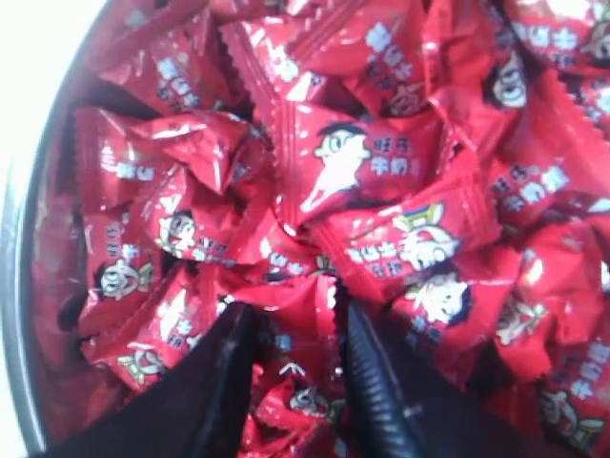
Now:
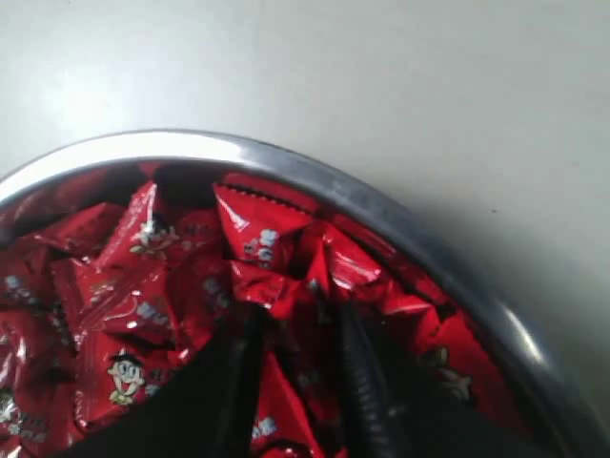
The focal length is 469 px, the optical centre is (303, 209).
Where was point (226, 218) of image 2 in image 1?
out of view
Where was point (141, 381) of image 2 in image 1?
[365, 153]
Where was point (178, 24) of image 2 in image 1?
out of view
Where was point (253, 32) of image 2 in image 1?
out of view
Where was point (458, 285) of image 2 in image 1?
out of view
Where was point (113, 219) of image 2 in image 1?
out of view
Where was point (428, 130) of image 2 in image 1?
out of view
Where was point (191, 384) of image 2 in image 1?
on the gripper
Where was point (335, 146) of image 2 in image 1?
out of view
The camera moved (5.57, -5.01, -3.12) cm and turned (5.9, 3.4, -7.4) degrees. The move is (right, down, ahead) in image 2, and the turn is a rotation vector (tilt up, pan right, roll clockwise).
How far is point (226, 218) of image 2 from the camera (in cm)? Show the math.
Same point in image 1: out of view, so can't triangulate
Depth by eye ≈ 13.5 cm
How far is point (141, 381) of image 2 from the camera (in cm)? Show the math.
Same point in image 1: (365, 153)
Lens distortion: small
Corrected for the turn = (365, 153) rotated by (-5.9, -3.4, 7.4) degrees = (340, 208)
Parallax in x = 340 - 141 = 199 px
Pixels from centre = 340 - 303 = 37 px
Depth = (focal length * move right - pixels from centre * move ahead) / parallax = (469 * 5.57 - 37 * (-3.12)) / 199 = (2612.33 - (-115.44)) / 199 = 2727.77 / 199 = 13.7 cm
